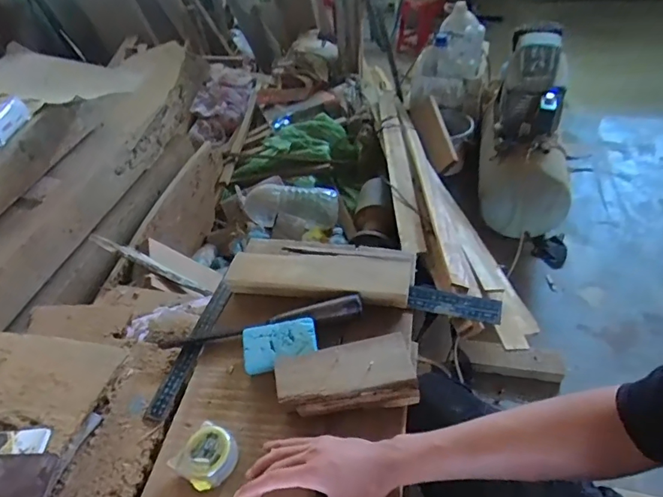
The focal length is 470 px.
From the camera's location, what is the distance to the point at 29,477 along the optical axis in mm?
515

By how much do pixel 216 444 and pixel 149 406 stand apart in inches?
5.99

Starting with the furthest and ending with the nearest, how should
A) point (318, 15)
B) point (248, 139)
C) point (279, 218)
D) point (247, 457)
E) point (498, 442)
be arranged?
point (318, 15) → point (248, 139) → point (279, 218) → point (247, 457) → point (498, 442)

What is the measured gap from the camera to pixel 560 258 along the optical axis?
161.9 cm

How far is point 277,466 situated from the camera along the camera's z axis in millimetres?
513

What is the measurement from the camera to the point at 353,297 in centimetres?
69.3

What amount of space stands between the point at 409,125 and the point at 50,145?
1.22 m

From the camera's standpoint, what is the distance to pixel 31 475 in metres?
0.52

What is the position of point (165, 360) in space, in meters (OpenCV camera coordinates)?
(-0.287, 0.193, 0.805)

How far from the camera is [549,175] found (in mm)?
1498

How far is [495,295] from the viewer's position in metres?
1.09

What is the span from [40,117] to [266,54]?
6.033ft

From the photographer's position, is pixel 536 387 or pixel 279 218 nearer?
pixel 536 387

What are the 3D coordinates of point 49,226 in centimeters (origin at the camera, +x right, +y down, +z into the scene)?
(-60.5, -4.8, 99.8)

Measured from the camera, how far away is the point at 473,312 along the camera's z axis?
699mm

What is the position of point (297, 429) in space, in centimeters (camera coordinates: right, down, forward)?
(-4.4, 23.4, 60.3)

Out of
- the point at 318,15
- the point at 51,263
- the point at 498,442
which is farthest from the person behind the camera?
the point at 318,15

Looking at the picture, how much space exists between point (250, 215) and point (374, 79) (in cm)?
117.1

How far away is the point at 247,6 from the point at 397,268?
2.13 m

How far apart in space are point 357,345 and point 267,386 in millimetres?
137

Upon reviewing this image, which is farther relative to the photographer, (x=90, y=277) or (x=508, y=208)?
(x=508, y=208)

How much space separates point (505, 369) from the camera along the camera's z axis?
1.30m

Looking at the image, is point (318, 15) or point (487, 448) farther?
point (318, 15)
